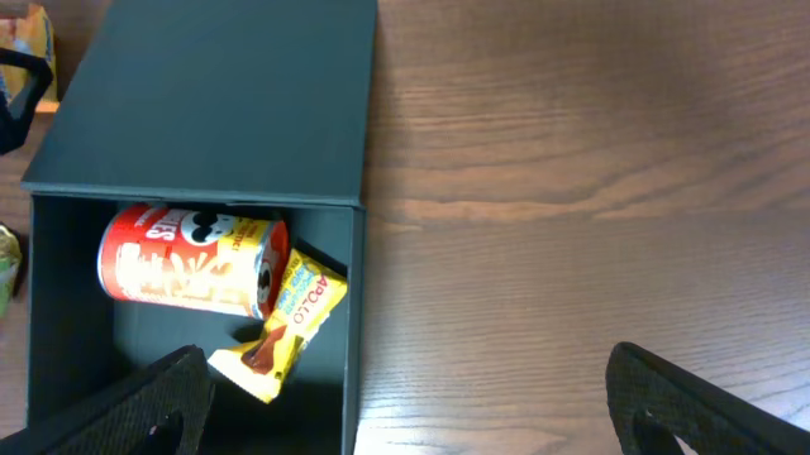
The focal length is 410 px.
Input: If y coordinates were measured upward from the bottom edge of the photo, which of the lid at pixel column 211, row 113 or the yellow snack packet at pixel column 255, row 364 would have the larger y?
A. the yellow snack packet
B. the lid
Output: B. the lid
Input: Nudging the yellow snack packet at pixel column 255, row 364 sideways with fingers on its right side in the camera's view: toward the gripper or away from the gripper?
A. toward the gripper
B. away from the gripper
Output: B. away from the gripper
